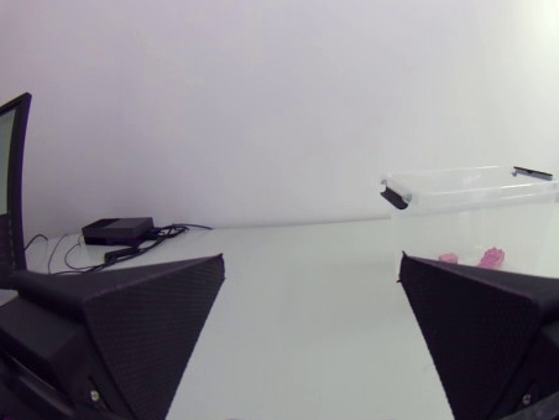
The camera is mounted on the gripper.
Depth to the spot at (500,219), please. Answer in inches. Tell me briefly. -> The range from the camera to the spot at (500,219) is 11.5 in.
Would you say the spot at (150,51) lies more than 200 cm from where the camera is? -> nope
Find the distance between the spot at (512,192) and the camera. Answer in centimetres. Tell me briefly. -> The depth of the spot at (512,192) is 27.3 cm.
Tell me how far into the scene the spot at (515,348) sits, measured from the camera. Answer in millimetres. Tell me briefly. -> The range from the camera to the spot at (515,348) is 38 mm.
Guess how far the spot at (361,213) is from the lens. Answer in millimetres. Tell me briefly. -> The distance between the lens and the spot at (361,213) is 786 mm.
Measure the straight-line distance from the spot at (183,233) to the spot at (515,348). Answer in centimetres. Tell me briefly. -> The distance of the spot at (183,233) from the spot at (515,348) is about 86.4 cm.
